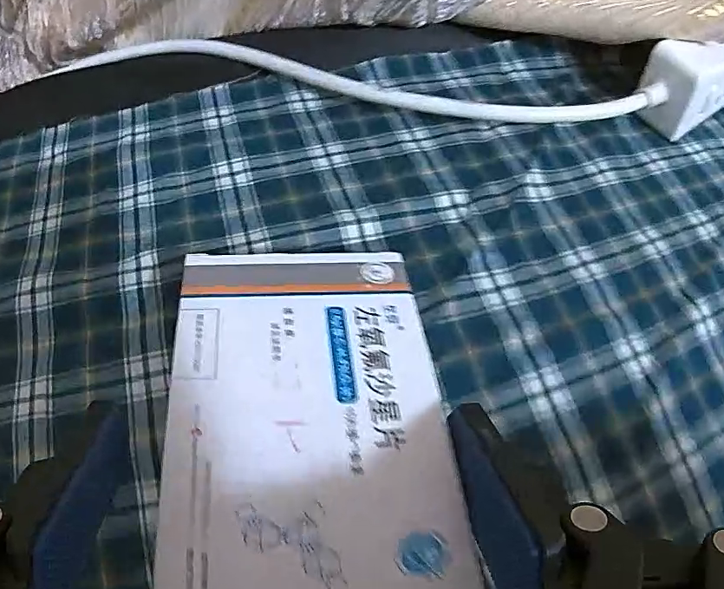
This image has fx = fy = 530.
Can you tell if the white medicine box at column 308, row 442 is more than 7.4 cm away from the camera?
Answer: yep
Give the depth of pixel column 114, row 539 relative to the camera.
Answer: 11.9 cm
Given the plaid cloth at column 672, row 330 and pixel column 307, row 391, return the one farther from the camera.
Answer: the plaid cloth at column 672, row 330
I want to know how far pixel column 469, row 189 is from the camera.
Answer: 20.0 cm
